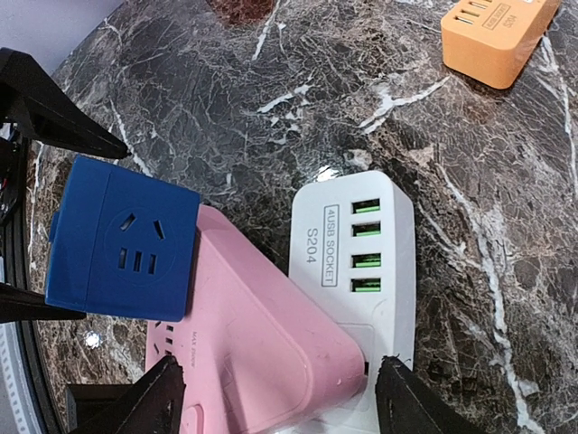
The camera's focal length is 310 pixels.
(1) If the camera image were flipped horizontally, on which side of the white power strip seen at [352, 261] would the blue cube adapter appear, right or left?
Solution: Right.
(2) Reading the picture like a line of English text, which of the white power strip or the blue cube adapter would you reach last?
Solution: The white power strip.
